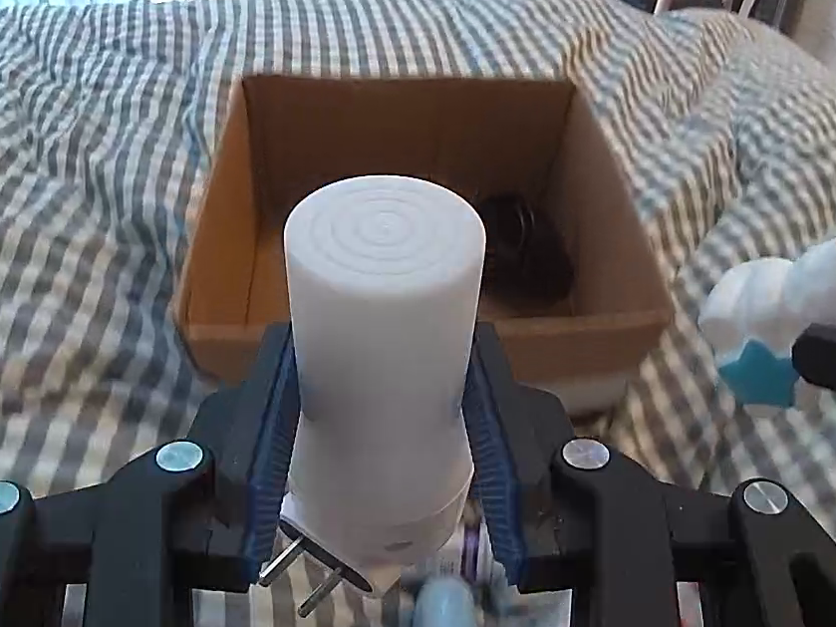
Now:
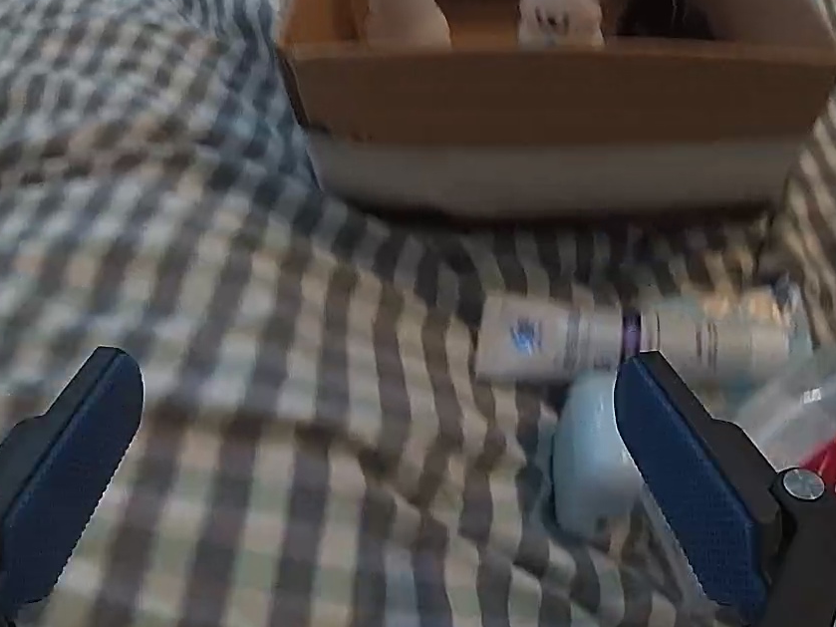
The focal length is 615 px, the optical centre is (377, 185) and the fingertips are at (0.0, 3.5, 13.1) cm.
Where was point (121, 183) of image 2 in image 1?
[50, 420]
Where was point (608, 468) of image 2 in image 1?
out of view
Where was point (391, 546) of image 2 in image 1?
out of view
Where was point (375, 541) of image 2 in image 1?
out of view
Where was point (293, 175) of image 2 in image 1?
[188, 399]
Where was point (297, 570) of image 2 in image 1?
out of view
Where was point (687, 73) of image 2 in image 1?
[520, 346]
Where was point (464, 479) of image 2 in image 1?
out of view
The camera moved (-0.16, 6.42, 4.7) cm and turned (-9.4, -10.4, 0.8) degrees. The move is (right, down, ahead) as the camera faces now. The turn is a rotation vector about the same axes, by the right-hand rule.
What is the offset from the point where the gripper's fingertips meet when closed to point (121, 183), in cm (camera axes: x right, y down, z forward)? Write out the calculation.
In image 1: (50, 420)
Lens distortion: too large to triangulate
Depth by eye ≈ 21.2 cm
Right of the camera ≈ -9.4 cm
Down from the camera ≈ -0.1 cm
From the fingertips = (right, down, depth) − fingertips = (-9.4, -0.1, 21.2) − (0.0, 3.5, 13.1) = (-9.4, -3.6, 8.1) cm
Between the fingers? no
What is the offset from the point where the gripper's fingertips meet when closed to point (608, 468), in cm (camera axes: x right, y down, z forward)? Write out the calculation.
In image 1: out of view, so can't triangulate
Depth by eye ≈ 15.7 cm
Right of the camera ≈ 6.8 cm
Down from the camera ≈ 8.3 cm
From the fingertips = (right, down, depth) − fingertips = (6.8, 8.3, 15.7) − (0.0, 3.5, 13.1) = (6.8, 4.8, 2.6) cm
Between the fingers? no
